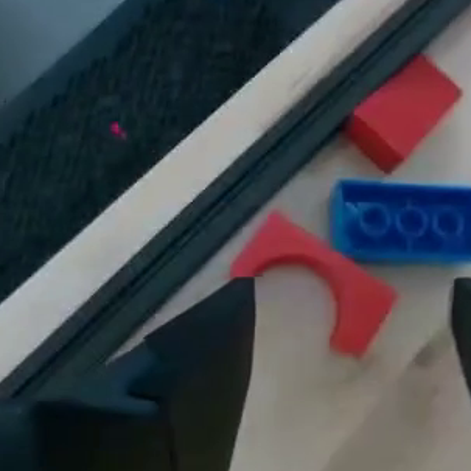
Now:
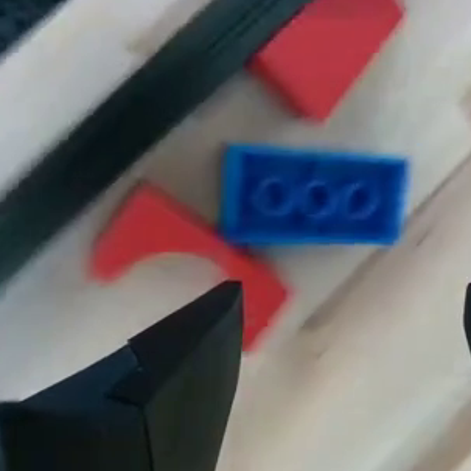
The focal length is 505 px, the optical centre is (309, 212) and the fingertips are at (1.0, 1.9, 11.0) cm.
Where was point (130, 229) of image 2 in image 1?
[265, 238]
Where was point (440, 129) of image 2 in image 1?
out of view
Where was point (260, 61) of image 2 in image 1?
[348, 127]
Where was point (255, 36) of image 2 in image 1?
[344, 108]
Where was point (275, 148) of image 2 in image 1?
[370, 182]
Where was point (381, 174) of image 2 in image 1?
[463, 201]
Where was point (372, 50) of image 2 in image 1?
[440, 114]
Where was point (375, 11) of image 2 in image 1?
[437, 89]
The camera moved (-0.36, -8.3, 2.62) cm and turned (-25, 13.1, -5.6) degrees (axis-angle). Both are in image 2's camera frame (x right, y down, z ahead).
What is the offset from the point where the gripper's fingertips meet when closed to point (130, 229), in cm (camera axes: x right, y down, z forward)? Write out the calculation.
Same point in image 1: (265, 238)
Lens distortion: small
Without the rotation = (265, 238) rotated by (25, -13.1, 5.6) degrees = (143, -10)
Shift in y = -10 - 229 = -239 px
Pixels from centre = -10 - 212 = -222 px
Depth = (focal length * move down - pixels from centre * move ahead) / shift = (505 * (-8.3) - (-222) * 2.62) / (-239) = (-4191.5 - (-581.64)) / (-239) = -3609.86 / (-239) = 15.1 cm
Right of the camera = (x - centre x) * depth / focal length = (130 - 309) * 15.1 / 505 = -5.4 cm
Down from the camera = (y - centre y) * depth / focal length = (229 - 212) * 15.1 / 505 = 0.5 cm
Offset = (right, down, depth) - fingertips = (-5.4, 0.5, 15.1) - (1.0, 1.9, 11.0) = (-6.4, -1.4, 4.1) cm
Between the fingers? no
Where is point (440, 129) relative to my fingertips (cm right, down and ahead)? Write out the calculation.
Same point in image 1: out of view, so can't triangulate
Depth by eye ≈ 21.0 cm
Right of the camera = (x - centre x) * depth / focal length = (440 - 309) * 21.0 / 505 = 5.4 cm
Down from the camera = (y - centre y) * depth / focal length = (129 - 212) * 21.0 / 505 = -3.5 cm
Offset = (right, down, depth) - fingertips = (5.4, -3.5, 21.0) - (1.0, 1.9, 11.0) = (4.4, -5.4, 10.0) cm
Between the fingers? no
